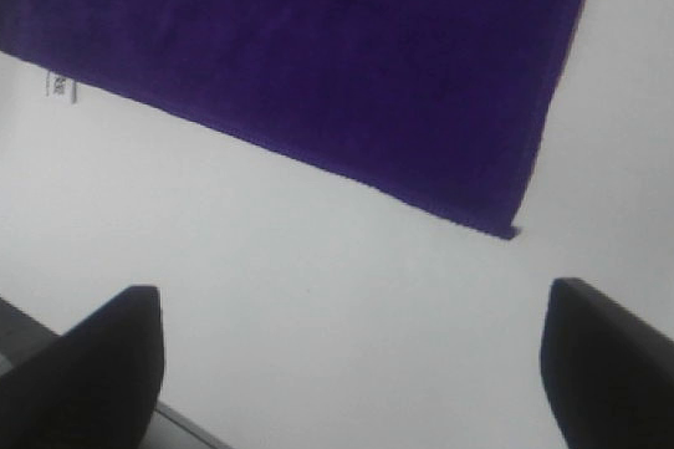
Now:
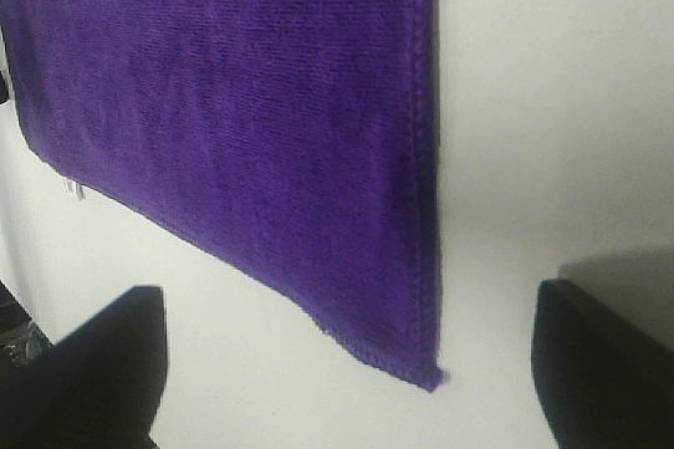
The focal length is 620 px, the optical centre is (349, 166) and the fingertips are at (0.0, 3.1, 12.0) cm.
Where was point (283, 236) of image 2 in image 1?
[386, 137]
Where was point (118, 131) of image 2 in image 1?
[184, 40]
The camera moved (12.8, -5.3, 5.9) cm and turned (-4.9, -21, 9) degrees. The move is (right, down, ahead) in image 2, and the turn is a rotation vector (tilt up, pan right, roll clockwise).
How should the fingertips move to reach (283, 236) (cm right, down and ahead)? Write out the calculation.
In image 1: (386, 137)
Lens distortion: small
Corrected for the turn = (386, 137) rotated by (4.9, 21, -9) degrees = (621, 53)
Disparity in x = 621 - 283 = 338 px
Pixels from centre = 621 - 349 = 272 px
Depth = (focal length · move right - pixels from centre · move ahead) / disparity = (620 · 12.8 - 272 · 5.9) / 338 = (7936 - 1604.8) / 338 = 6331.2 / 338 = 18.7 cm
Right of the camera = (x - centre x) · depth / focal length = (283 - 349) · 18.7 / 620 = -2.0 cm
Down from the camera = (y - centre y) · depth / focal length = (236 - 166) · 18.7 / 620 = 2.1 cm
From the fingertips = (right, down, depth) - fingertips = (-2.0, 2.1, 18.7) - (0.0, 3.1, 12.0) = (-2.0, -1.0, 6.7) cm
Would the fingertips close on that exact spot? no
